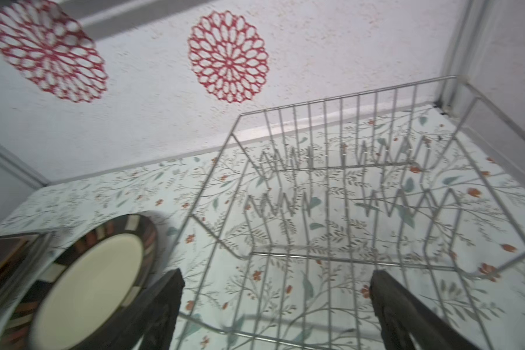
quick check: the flower-painted plate seen at [94, 280] left or right of the tool tip
Reply in plain English. -> Going by the photo, left.
Which side would I find the dish rack seen at [354, 191] on relative to my fingers, left or right? Reply in plain English. -> Right, no doubt.
What forward advance puts the fingertips level with the flower-painted plate seen at [94, 280]? Reply in plain English. -> Roughly 16 cm.
How far does the dish rack seen at [354, 191] lie from the point of view of this shot? Reply in plain English. -> About 32 cm.
